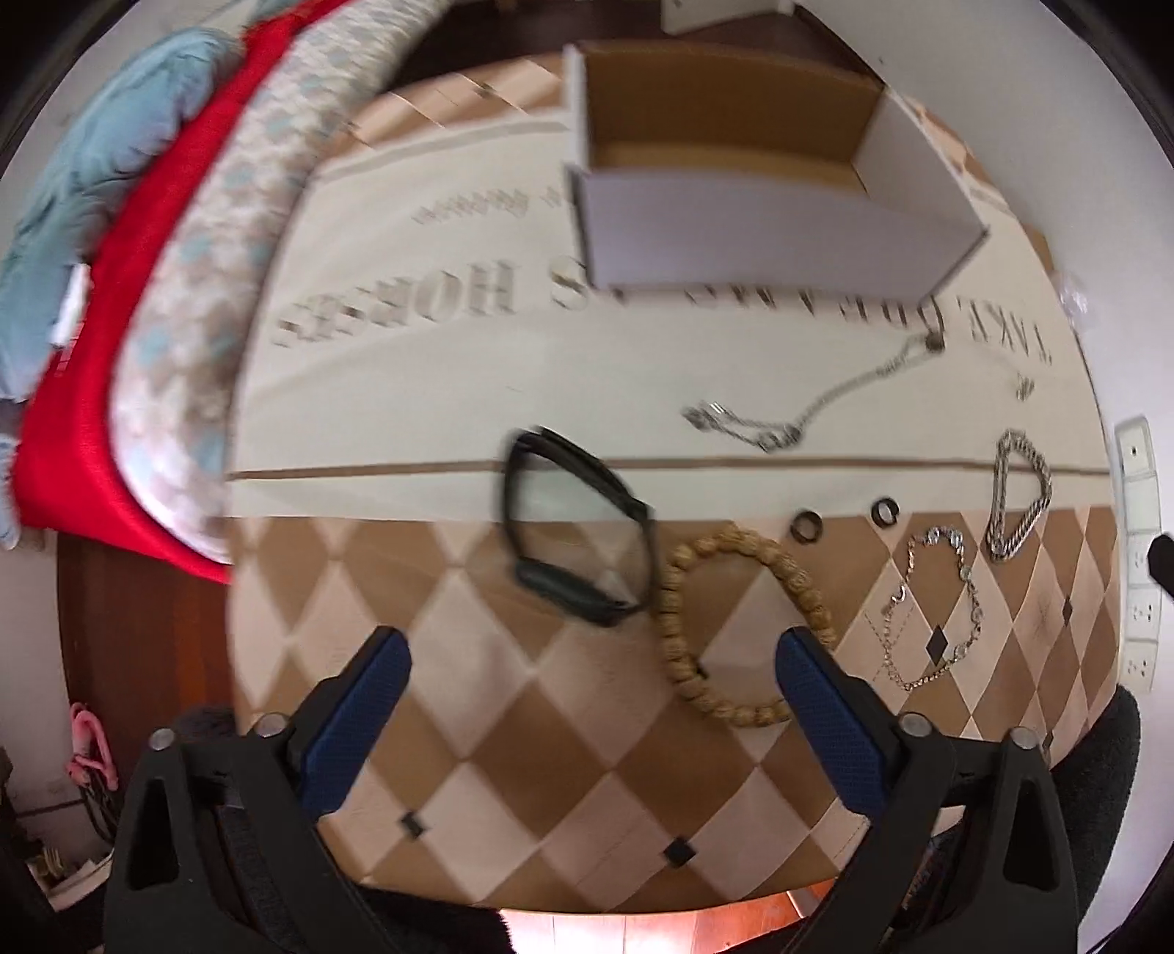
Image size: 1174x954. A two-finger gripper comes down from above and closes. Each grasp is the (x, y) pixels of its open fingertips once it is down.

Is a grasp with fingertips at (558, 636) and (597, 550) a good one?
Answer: Yes

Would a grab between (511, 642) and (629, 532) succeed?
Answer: Yes

